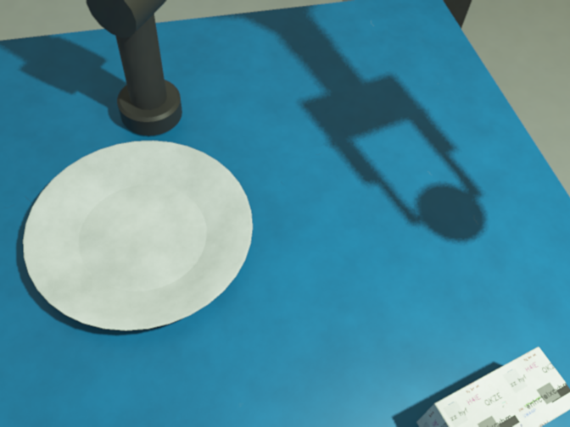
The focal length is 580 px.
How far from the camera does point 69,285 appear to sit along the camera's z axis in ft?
2.110

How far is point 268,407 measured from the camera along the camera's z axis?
59.5 centimetres

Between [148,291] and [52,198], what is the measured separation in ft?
0.556

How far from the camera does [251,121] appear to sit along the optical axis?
2.668ft

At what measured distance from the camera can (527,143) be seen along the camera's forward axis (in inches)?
32.34

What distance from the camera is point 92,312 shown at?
62.2 cm

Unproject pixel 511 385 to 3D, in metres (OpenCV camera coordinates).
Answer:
(0.219, 0.166, 0.550)

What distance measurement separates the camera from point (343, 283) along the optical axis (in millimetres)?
680

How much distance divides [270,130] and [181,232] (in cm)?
20.4

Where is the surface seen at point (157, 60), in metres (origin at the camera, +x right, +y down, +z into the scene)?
(-0.157, -0.189, 0.714)

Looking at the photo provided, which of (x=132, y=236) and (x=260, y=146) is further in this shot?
(x=260, y=146)

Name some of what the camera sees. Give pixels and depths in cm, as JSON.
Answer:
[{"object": "box", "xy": [506, 397], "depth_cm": 54.3}, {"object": "plate", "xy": [137, 235], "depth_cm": 69.5}]

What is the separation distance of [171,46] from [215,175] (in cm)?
27.6

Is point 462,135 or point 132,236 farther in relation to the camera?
point 462,135

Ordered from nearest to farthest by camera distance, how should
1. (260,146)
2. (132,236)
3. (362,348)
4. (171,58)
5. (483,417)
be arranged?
(483,417) < (362,348) < (132,236) < (260,146) < (171,58)

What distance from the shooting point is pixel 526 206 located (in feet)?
2.489

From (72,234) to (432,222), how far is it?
1.455 feet

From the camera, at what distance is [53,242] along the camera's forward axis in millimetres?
673
